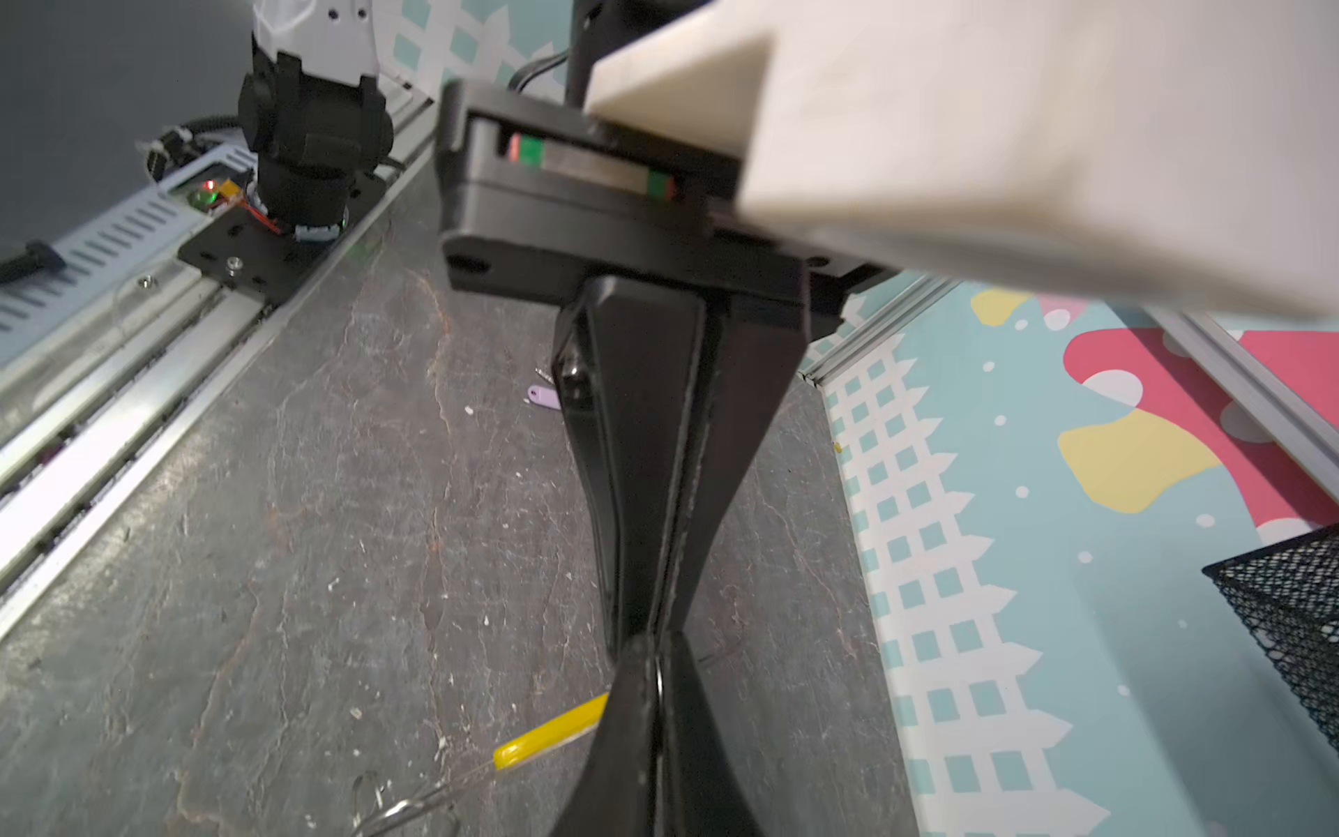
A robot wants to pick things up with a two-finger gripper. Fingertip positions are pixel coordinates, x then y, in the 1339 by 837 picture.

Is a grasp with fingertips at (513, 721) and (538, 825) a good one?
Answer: No

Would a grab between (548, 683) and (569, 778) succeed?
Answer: Yes

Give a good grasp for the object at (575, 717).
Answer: [[536, 703], [555, 775]]

